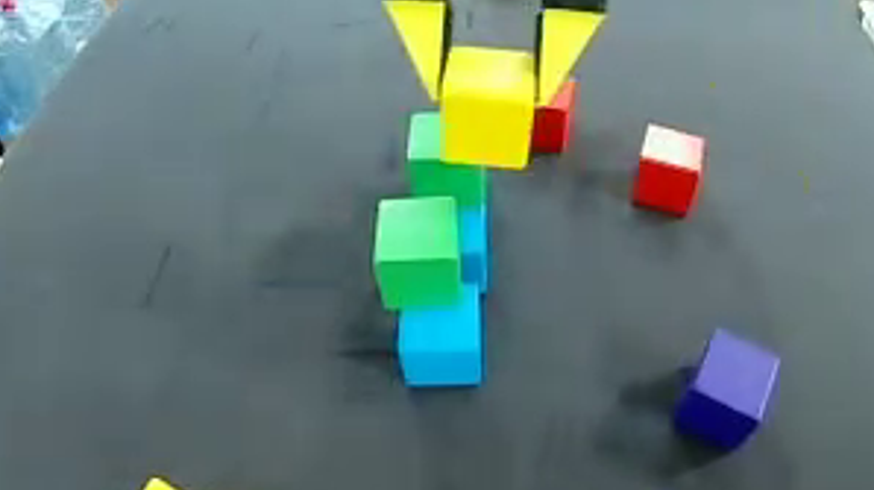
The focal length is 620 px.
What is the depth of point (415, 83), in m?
0.373
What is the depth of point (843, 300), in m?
0.248
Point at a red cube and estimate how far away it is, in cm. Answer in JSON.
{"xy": [670, 154], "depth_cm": 27.3}
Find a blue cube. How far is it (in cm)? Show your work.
Location: (435, 341)
Opposite edges: (397, 335), (482, 335)
Size in pixels = 482 - 397 = 85 px
Physical size ≈ 3.2 cm
Distance = focal length * physical size / size in pixels = 620 * 3.2 / 85 = 23.3 cm
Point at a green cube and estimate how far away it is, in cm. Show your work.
Location: (417, 227)
Opposite edges: (416, 198), (416, 306)
Size in pixels = 306 - 198 = 108 px
Physical size ≈ 4.0 cm
Distance = focal length * physical size / size in pixels = 620 * 4.0 / 108 = 23.0 cm
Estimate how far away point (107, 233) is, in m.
0.327
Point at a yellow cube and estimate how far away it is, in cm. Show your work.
Location: (488, 92)
Opposite edges: (440, 102), (533, 111)
Size in pixels = sqrt((533 - 440)^2 + (111 - 102)^2) = 93 px
Physical size ≈ 3.1 cm
Distance = focal length * physical size / size in pixels = 620 * 3.1 / 93 = 20.7 cm
